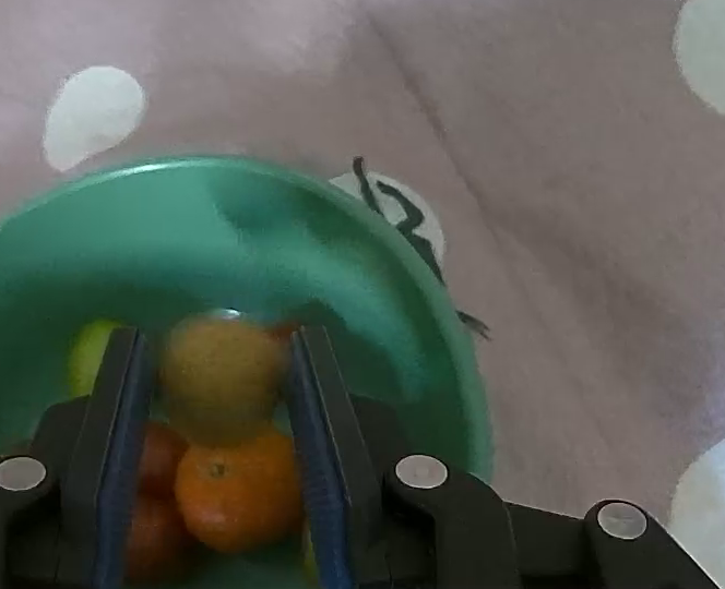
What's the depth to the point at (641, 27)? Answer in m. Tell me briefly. Around 0.260 metres.
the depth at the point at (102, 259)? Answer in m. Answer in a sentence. Its depth is about 0.225 metres.
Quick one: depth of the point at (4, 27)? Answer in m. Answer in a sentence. The depth is 0.332 metres.
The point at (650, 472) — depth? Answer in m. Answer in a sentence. The depth is 0.208 metres.
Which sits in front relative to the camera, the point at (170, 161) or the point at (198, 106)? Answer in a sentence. The point at (170, 161) is closer to the camera.
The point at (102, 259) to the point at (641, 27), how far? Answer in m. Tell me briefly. Just about 0.241 metres.
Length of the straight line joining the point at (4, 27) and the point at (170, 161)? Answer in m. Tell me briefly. Roughly 0.231 metres in a straight line.
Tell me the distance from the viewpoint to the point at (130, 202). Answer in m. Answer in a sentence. The depth is 0.210 metres.
